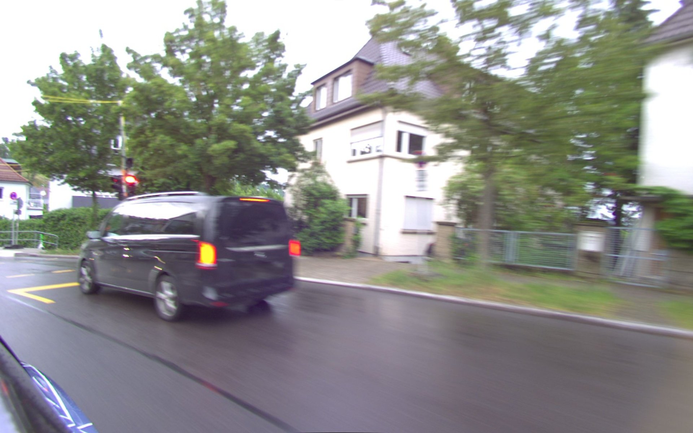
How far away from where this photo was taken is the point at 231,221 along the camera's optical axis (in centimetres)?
502

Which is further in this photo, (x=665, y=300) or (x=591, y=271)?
(x=591, y=271)

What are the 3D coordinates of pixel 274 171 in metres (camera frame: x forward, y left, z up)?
(11.82, 2.19, 1.40)

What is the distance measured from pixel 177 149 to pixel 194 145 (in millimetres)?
1347

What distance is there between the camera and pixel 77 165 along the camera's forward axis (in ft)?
49.3

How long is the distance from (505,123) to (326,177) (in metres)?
9.04

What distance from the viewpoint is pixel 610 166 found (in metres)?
12.1

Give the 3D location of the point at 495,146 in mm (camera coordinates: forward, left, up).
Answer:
(7494, -3199, 1391)

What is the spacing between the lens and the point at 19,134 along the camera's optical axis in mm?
14260

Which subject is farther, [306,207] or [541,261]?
[306,207]

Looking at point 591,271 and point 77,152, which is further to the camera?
point 77,152

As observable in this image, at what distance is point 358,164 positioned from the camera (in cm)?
1619

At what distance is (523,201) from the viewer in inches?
448

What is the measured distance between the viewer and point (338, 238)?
13594 millimetres

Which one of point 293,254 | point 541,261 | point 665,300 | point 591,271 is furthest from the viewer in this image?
point 541,261

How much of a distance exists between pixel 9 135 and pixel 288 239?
1503cm

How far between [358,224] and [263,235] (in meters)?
8.80

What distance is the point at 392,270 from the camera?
998 centimetres

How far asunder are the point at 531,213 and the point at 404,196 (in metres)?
5.10

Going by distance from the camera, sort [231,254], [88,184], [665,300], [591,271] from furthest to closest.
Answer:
1. [88,184]
2. [591,271]
3. [665,300]
4. [231,254]

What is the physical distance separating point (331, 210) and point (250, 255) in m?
8.31

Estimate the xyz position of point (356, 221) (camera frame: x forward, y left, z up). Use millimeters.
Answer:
(13906, -577, -215)

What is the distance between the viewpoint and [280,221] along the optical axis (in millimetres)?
5812
